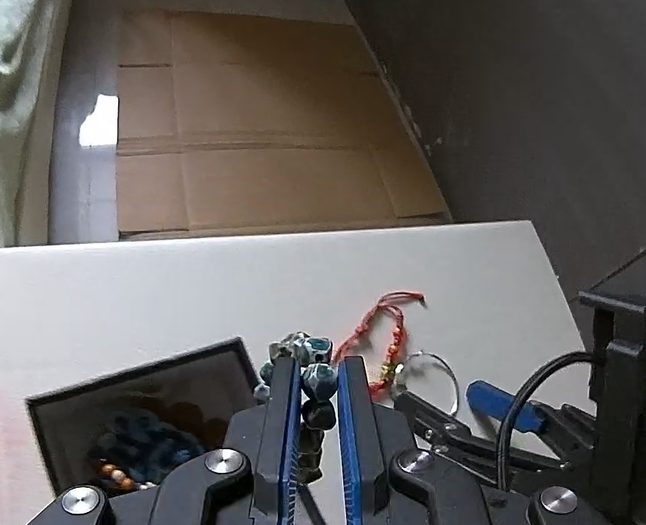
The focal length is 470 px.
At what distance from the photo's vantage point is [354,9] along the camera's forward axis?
128.1cm

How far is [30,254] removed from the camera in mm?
243

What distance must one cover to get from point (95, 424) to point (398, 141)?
1000 mm

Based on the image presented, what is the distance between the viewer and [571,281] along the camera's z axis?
73.0 centimetres

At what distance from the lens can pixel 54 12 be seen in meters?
0.59

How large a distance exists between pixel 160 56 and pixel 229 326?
93.1 centimetres

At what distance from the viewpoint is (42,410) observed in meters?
0.17

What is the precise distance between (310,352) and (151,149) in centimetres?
81.9

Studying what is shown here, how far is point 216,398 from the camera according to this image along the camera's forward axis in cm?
22.5

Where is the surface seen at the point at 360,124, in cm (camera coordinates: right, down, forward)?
(8.8, -32.2, 105.7)

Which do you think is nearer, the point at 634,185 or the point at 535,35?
the point at 634,185

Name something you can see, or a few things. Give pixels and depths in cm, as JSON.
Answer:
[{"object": "open black box", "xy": [131, 381], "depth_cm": 19.3}]

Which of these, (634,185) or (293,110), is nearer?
(634,185)

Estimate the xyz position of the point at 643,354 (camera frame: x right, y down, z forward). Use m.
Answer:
(0.116, 0.034, 0.138)

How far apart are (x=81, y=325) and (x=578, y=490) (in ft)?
0.86

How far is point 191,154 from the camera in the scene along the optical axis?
2.852 ft

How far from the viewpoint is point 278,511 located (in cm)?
7.1
